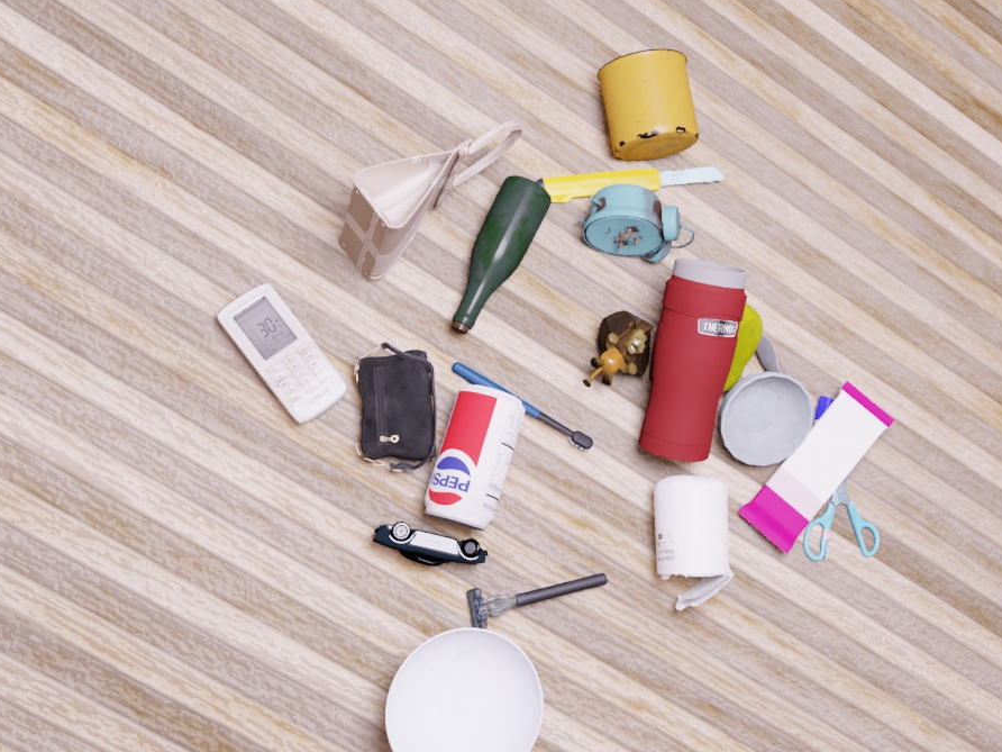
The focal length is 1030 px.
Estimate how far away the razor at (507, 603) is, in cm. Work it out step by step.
Opposite edges: (466, 599), (607, 582)
Actual size across the view ≈ 14.3 cm
Size in the image = √((607 - 466)² + (599 - 582)²) = 142 px
Depth = focal length × actual size / size in the image = 1030 × 14.3 / 142 = 103.7 cm
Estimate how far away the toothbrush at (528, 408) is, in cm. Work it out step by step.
Opposite edges: (453, 364), (591, 447)
Actual size across the view ≈ 16.8 cm
Size in the image = √((591 - 453)² + (447 - 364)²) = 161 px
Depth = focal length × actual size / size in the image = 1030 × 16.8 / 161 = 107.5 cm
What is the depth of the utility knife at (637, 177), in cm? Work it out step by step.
Opposite edges: (546, 191), (721, 172)
Actual size across the view ≈ 19.8 cm
Size in the image = √((721 - 546)² + (191 - 172)²) = 176 px
Depth = focal length × actual size / size in the image = 1030 × 19.8 / 176 = 115.9 cm
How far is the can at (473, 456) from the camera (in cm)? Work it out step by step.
Opposite edges: (493, 389), (455, 522)
Actual size across the view ≈ 13.6 cm
Size in the image = √((493 - 455)² + (522 - 389)²) = 138 px
Depth = focal length × actual size / size in the image = 1030 × 13.6 / 138 = 101.5 cm
